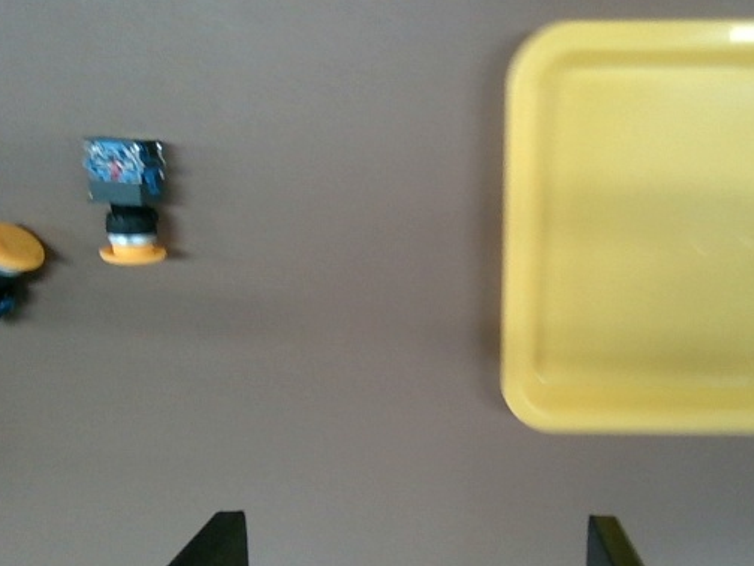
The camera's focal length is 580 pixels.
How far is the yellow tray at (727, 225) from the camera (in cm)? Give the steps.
Physical size: about 27.1 cm
Edge pixels: (718, 21), (718, 433)
Apparent size = 433 - 21 = 412 px
Depth = focal length * physical size / apparent size = 580 * 27.1 / 412 = 38.2 cm
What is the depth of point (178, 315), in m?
0.42
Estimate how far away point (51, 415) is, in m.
0.45
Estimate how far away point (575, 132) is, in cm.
36.7
